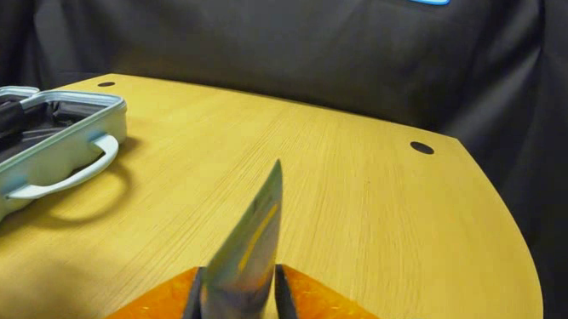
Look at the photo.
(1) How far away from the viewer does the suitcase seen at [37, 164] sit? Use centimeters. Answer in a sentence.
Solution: The range from the camera to the suitcase seen at [37, 164] is 21.1 centimeters.
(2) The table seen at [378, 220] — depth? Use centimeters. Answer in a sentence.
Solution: Along the camera's viewing axis, the table seen at [378, 220] is 32.5 centimeters out.
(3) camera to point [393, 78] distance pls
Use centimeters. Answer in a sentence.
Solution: Measured from the camera, point [393, 78] is 64.3 centimeters away.
